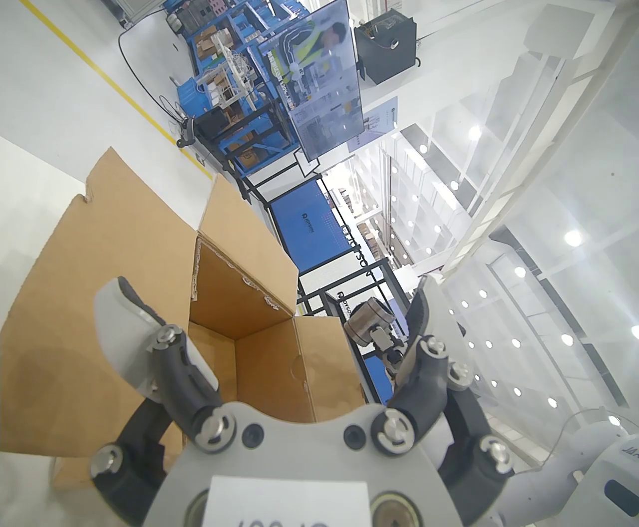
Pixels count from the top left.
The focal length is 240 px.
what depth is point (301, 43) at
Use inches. 74.6 inches
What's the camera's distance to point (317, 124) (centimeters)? 263.6 centimeters
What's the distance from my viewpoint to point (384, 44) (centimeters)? 269.8 centimeters
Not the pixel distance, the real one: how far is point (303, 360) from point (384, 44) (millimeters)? 3743 millimeters
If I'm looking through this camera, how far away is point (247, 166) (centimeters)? 324.6 centimeters
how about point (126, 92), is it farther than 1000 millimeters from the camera yes
